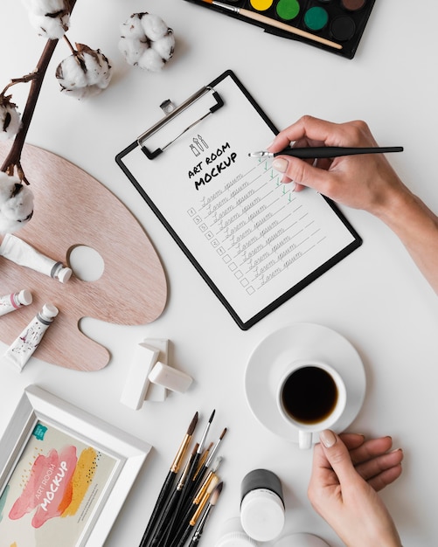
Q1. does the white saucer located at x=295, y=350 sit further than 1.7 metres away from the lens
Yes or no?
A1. no

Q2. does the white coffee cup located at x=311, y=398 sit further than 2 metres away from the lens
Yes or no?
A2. no

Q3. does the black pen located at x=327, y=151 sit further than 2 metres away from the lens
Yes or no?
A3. no

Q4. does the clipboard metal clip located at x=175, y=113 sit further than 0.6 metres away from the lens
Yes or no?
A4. yes

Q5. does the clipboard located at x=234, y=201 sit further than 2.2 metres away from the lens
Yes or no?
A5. no

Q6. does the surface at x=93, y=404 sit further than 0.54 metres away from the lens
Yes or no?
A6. yes

